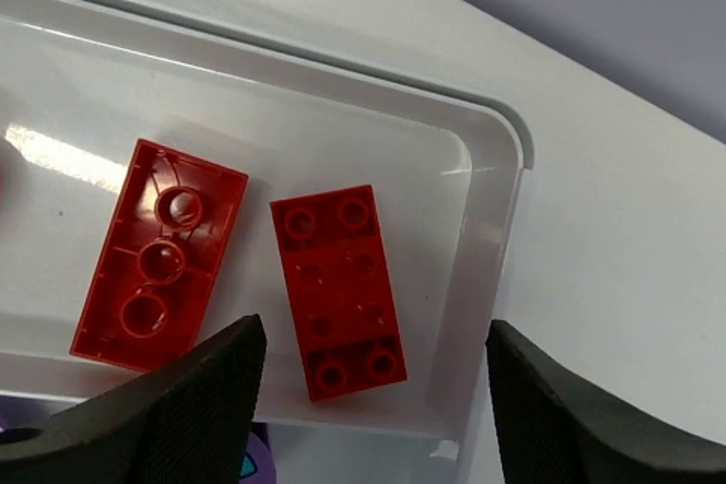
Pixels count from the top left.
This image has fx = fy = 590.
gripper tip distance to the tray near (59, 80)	12.1 cm.
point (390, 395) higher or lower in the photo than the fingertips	Lower.
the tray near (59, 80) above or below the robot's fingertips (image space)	Above.
